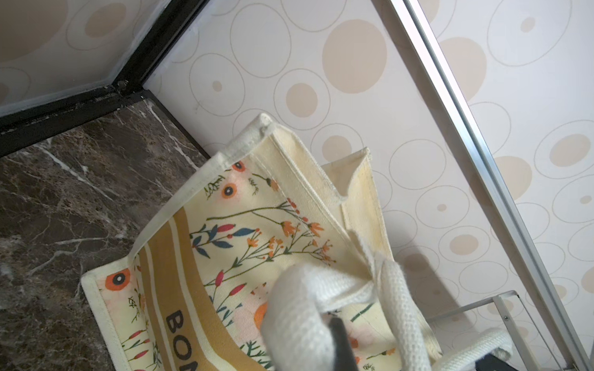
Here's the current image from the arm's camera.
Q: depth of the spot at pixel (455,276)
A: ~61.7 centimeters
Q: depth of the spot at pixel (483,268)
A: ~58.8 centimeters
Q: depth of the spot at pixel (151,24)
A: ~43.0 centimeters
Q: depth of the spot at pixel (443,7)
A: ~37.2 centimeters
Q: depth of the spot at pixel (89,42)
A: ~36.4 centimeters
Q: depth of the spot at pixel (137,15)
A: ~39.1 centimeters
